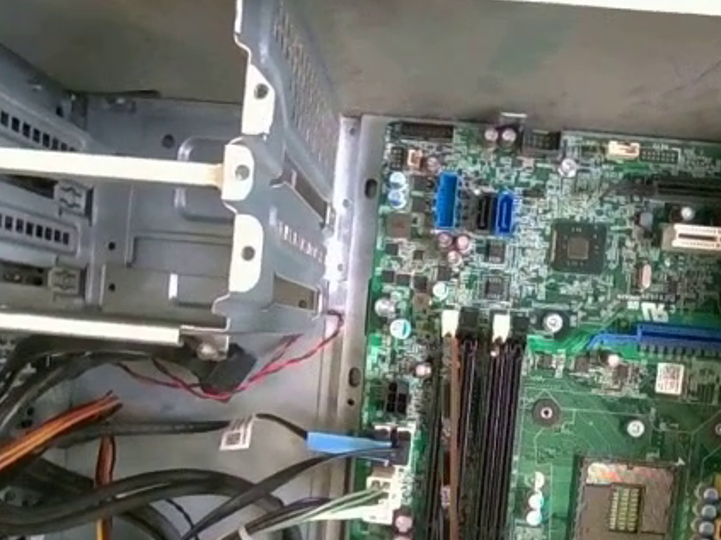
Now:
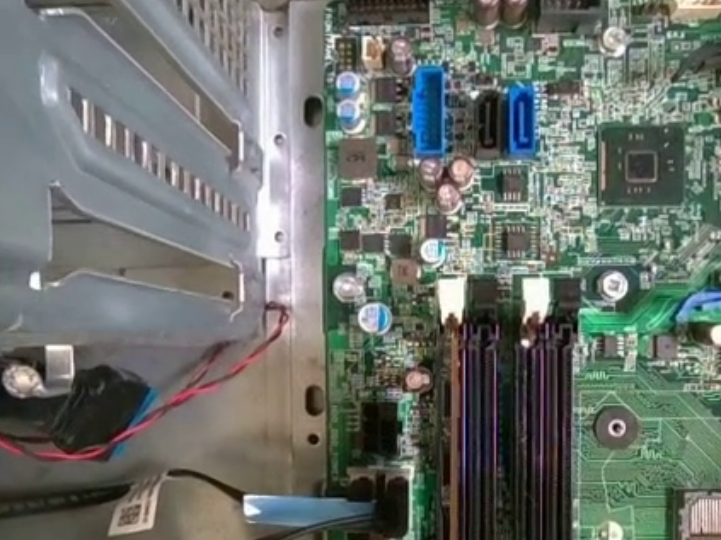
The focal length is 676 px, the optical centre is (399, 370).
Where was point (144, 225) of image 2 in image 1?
[291, 277]
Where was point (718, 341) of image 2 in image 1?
[613, 364]
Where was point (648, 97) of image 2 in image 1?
[587, 205]
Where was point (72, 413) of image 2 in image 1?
[218, 370]
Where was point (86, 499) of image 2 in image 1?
[198, 428]
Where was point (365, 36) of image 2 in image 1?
[411, 148]
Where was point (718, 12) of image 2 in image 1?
[635, 156]
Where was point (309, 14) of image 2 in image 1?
[375, 124]
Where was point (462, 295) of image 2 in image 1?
[457, 319]
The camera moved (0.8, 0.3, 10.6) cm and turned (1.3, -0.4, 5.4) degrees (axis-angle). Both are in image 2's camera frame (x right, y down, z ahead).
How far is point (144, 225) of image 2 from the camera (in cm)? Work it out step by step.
Same point in image 1: (291, 277)
Lens distortion: small
Without the rotation = (291, 277) rotated by (-1.3, 0.4, -5.4) degrees = (289, 303)
Shift in x = 289 - 144 = 145 px
Pixels from centre = 289 - 399 = -110 px
Depth = (focal length * move right - pixels from centre * move ahead) / shift = (676 * 0.8 - (-110) * 10.6) / 145 = (540.8 - (-1166)) / 145 = 1706.8 / 145 = 11.8 cm
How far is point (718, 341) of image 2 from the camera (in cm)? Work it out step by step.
Same point in image 1: (613, 364)
Lens distortion: small
Without the rotation = (613, 364) rotated by (-1.3, 0.4, -5.4) degrees = (617, 359)
Shift in x = 617 - 718 = -101 px
Pixels from centre = 617 - 399 = 218 px
Depth = (focal length * move right - pixels from centre * move ahead) / shift = (676 * 0.8 - 218 * 10.6) / (-101) = (540.8 - 2310.8) / (-101) = -1770 / (-101) = 17.5 cm
